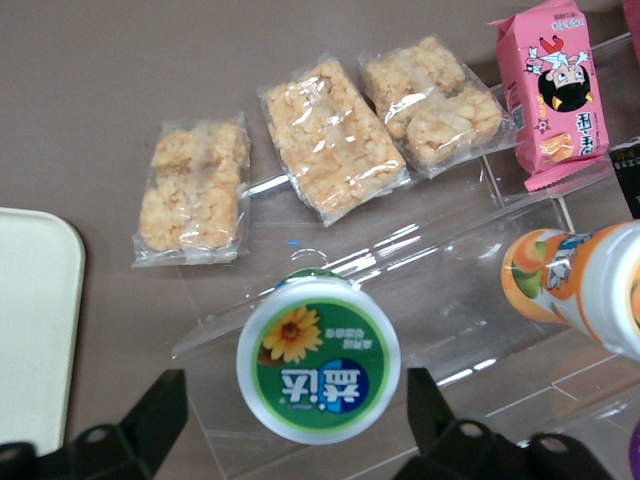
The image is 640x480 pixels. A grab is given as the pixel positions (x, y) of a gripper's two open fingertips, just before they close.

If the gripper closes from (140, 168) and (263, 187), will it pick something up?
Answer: Yes

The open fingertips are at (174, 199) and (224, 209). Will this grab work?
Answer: No

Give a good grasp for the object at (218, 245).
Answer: [[137, 183], [264, 184]]

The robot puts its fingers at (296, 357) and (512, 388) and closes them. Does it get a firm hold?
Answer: No

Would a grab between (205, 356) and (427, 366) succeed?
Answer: Yes

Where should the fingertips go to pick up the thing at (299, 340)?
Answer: [[222, 354], [412, 332]]

